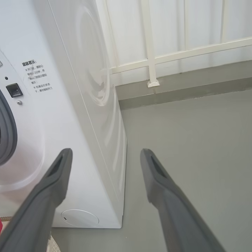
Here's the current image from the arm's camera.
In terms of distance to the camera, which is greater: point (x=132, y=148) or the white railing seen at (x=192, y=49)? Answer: the white railing seen at (x=192, y=49)
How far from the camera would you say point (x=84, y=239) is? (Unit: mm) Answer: about 458 mm
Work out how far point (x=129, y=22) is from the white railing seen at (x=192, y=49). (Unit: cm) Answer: about 35.2 cm
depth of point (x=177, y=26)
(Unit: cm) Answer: about 87.8 cm
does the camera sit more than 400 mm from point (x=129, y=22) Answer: yes
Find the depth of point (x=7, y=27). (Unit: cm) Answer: about 18.4 cm
